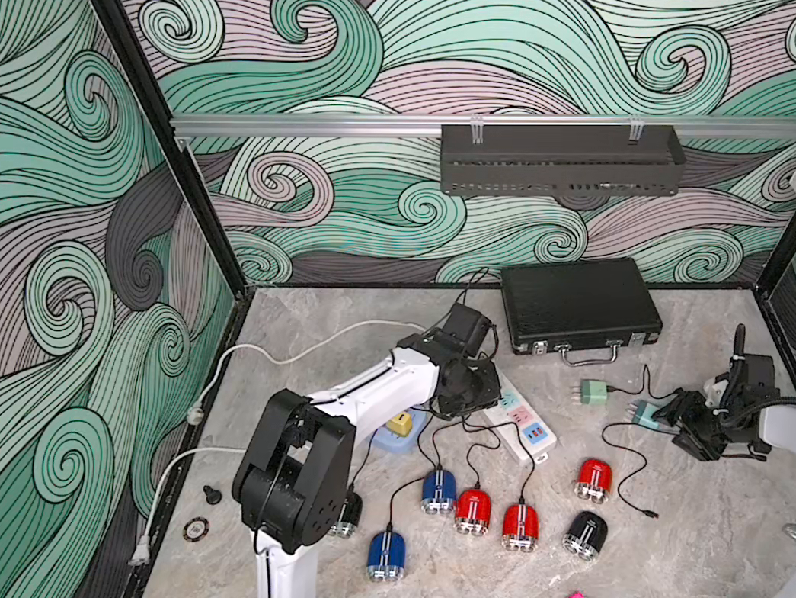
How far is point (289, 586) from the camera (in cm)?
57.3
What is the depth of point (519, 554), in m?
0.857
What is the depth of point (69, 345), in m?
0.771
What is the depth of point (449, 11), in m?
0.850
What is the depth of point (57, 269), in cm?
74.6
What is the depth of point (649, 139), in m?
0.970
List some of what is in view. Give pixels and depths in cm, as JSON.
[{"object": "black shaver", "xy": [587, 533], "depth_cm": 85.2}, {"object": "green charger adapter", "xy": [589, 391], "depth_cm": 103.3}, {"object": "blue shaver front", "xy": [385, 552], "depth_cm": 83.4}, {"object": "small tape ring", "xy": [196, 529], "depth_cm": 88.4}, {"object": "black briefcase", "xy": [612, 297], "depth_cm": 116.1}, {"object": "white power cord", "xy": [193, 415], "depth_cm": 105.4}]
